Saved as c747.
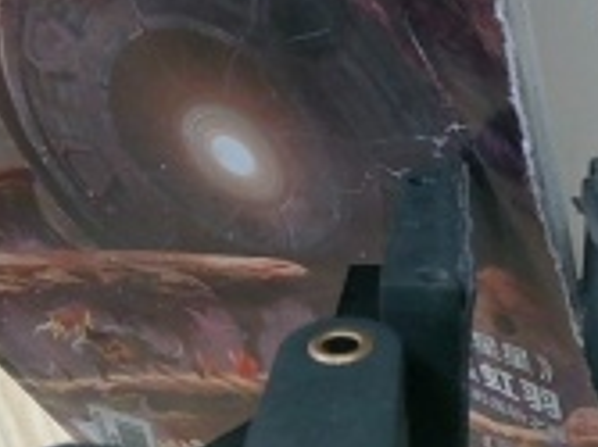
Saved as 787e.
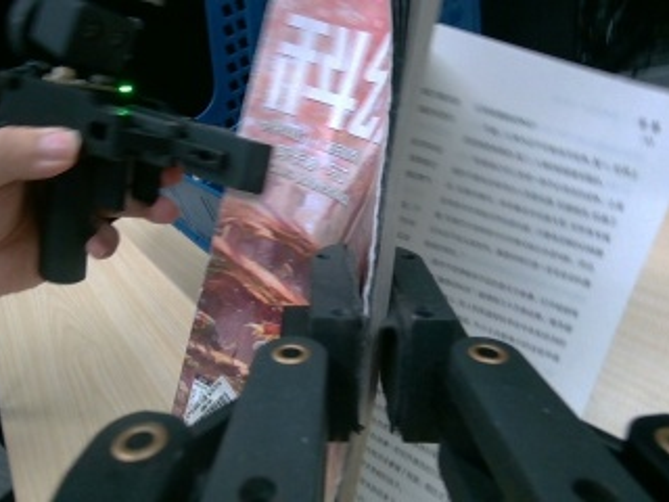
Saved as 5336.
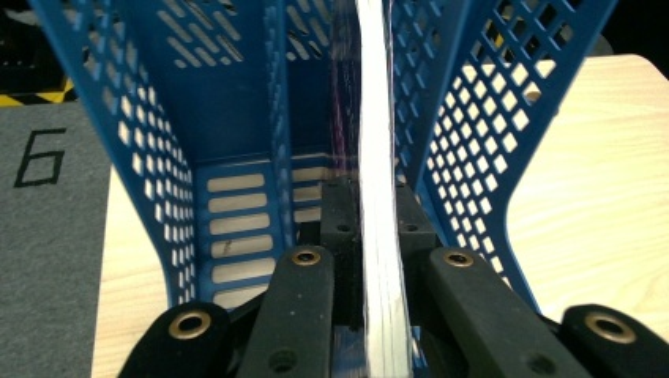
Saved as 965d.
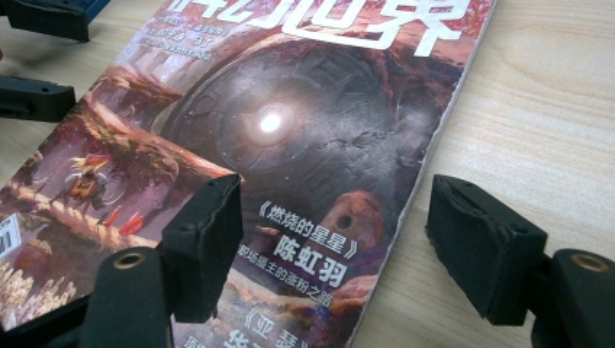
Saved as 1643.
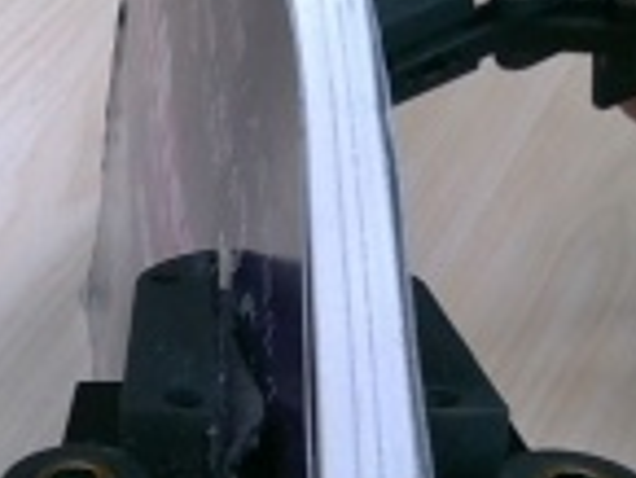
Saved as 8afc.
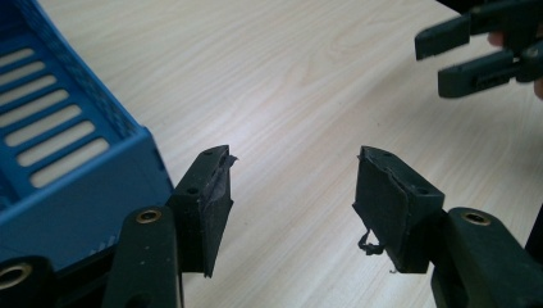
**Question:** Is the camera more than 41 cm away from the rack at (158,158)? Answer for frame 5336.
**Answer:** No

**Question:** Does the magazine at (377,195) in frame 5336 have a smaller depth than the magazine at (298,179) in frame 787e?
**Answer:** Yes

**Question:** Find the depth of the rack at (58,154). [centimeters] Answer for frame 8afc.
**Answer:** Approx. 22.1 cm

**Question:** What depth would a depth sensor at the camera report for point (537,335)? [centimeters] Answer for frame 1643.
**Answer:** Approx. 37.5 cm

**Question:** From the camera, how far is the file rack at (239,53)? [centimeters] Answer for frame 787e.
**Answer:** Approx. 51.0 cm

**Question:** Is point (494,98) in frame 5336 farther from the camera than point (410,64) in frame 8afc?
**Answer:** No

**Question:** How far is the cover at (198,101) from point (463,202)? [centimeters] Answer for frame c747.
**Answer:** Approx. 4.6 cm

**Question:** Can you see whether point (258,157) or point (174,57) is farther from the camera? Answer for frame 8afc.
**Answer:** Point (174,57)

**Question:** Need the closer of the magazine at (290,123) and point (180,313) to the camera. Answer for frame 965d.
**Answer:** Point (180,313)

